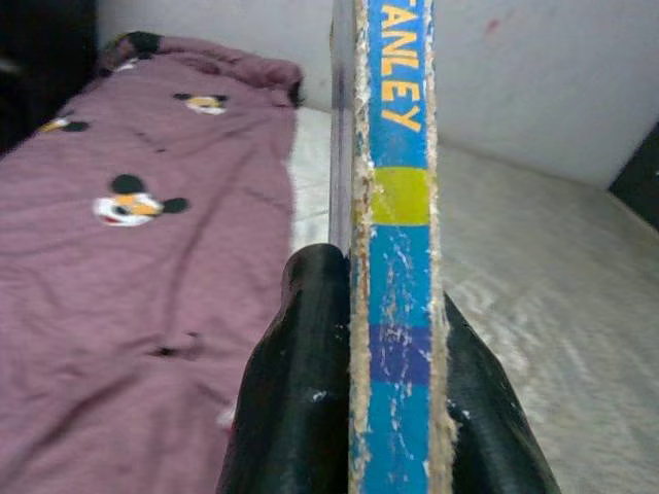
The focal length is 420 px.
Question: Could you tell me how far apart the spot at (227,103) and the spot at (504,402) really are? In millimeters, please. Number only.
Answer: 1120

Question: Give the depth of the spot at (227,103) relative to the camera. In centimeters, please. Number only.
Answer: 107

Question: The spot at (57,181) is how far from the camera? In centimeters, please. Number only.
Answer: 65

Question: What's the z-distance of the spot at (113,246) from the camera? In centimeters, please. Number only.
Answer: 58

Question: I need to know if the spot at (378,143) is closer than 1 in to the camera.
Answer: no

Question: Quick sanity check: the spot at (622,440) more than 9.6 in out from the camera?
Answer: yes

